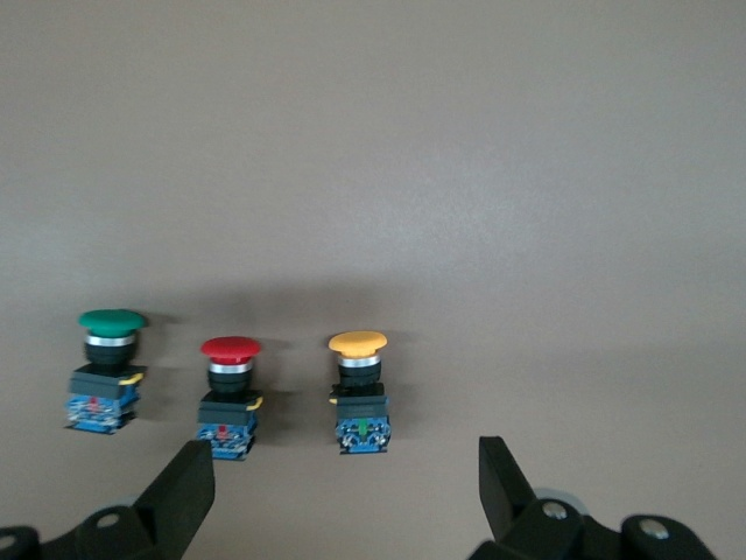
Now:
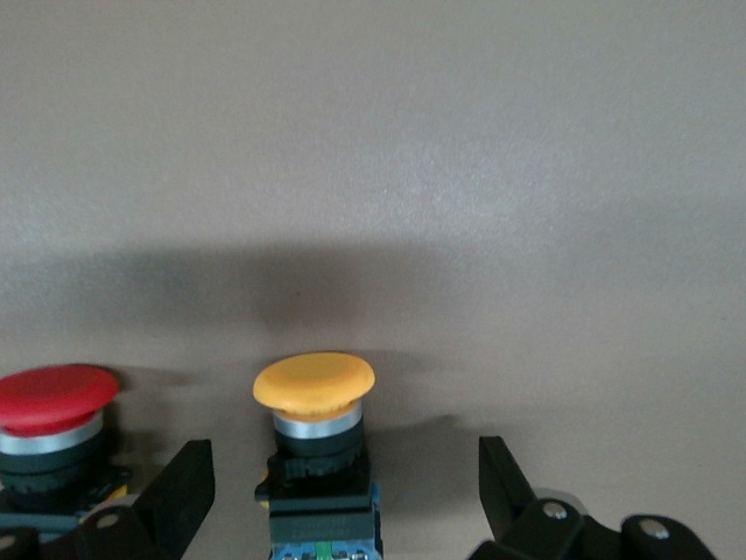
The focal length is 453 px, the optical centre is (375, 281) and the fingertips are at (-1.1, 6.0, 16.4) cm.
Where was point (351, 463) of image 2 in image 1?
[375, 381]
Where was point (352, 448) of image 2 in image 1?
[376, 373]
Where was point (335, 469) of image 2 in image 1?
[368, 383]
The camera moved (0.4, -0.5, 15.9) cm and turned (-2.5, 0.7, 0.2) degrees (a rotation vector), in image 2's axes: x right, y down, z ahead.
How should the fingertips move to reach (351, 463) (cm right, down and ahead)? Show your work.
Match in image 1: (375, 381)
Lens distortion: small
Without the rotation = (375, 381) rotated by (2.5, -0.7, -0.2) degrees = (370, 360)
Disparity in y = 360 − 463 = -103 px
Pixels from centre = 360 − 281 = 79 px
Depth = (focal length × move down − pixels from centre × move ahead) ÷ disparity = (453 × (-0.5) − 79 × 15.9) ÷ (-103) = (-226.5 − 1256.1) ÷ (-103) = -1482.6 ÷ (-103) = 14.4 cm
Right of the camera = (x − centre x) × depth ÷ focal length = (351 − 375) × 14.4 ÷ 453 = -0.8 cm
Down from the camera = (y − centre y) × depth ÷ focal length = (463 − 281) × 14.4 ÷ 453 = 5.8 cm
Offset = (right, down, depth) − fingertips = (-0.8, 5.8, 14.4) − (-1.1, 6.0, 16.4) = (0.3, -0.2, -2.0) cm
Is that point where the fingertips would close? yes
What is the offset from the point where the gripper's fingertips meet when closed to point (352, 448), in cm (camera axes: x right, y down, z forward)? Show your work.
Match in image 1: (376, 373)
Lens distortion: small
Without the rotation = (376, 373) rotated by (2.5, -0.7, -0.2) degrees = (371, 353)
Disparity in y = 353 − 448 = -95 px
Pixels from centre = 353 − 281 = 72 px
Depth = (focal length × move down − pixels from centre × move ahead) ÷ disparity = (453 × (-0.5) − 72 × 15.9) ÷ (-95) = (-226.5 − 1144.8) ÷ (-95) = -1371.3 ÷ (-95) = 14.4 cm
Right of the camera = (x − centre x) × depth ÷ focal length = (352 − 375) × 14.4 ÷ 453 = -0.7 cm
Down from the camera = (y − centre y) × depth ÷ focal length = (448 − 281) × 14.4 ÷ 453 = 5.3 cm
Offset = (right, down, depth) − fingertips = (-0.7, 5.3, 14.4) − (-1.1, 6.0, 16.4) = (0.4, -0.7, -2.0) cm
Is that point where the fingertips would close? yes
